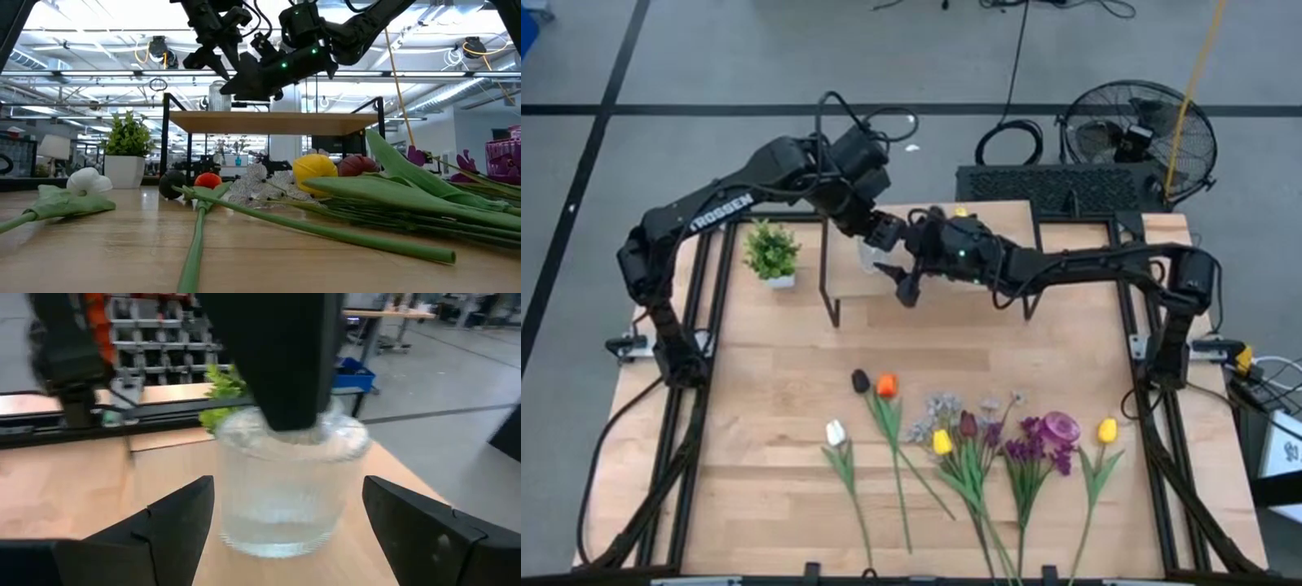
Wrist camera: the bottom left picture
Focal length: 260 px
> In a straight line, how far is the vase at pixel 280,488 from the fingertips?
0.005 m.
